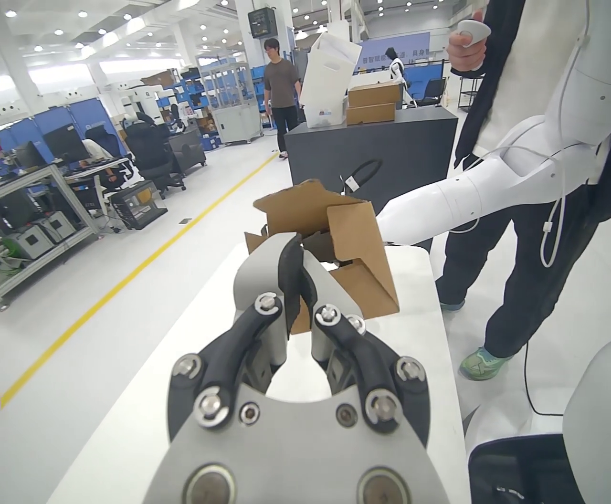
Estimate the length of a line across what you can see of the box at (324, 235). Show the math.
Actual size ≈ 10.2 cm
Endpoints: (259, 199), (390, 273)
Apparent size = √((390 - 259)² + (273 - 199)²) = 150 px
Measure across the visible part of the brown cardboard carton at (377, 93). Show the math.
Actual size ≈ 21.3 cm
Endpoints: (348, 97), (400, 91)
Apparent size = √((400 - 348)² + (97 - 91)²) = 52 px
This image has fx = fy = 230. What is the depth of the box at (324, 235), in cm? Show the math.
Distance from the camera = focal length × actual size / apparent size = 230 × 10.2 / 150 = 15.6 cm
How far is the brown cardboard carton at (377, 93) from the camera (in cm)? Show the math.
Distance from the camera = focal length × actual size / apparent size = 230 × 21.3 / 52 = 94.2 cm
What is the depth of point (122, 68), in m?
5.292
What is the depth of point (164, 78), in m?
5.273
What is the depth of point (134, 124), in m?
3.284
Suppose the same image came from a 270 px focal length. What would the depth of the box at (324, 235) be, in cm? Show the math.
Distance from the camera = focal length × actual size / apparent size = 270 × 10.2 / 150 = 18.4 cm
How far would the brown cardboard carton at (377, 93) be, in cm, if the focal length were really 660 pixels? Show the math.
Distance from the camera = focal length × actual size / apparent size = 660 × 21.3 / 52 = 270.3 cm
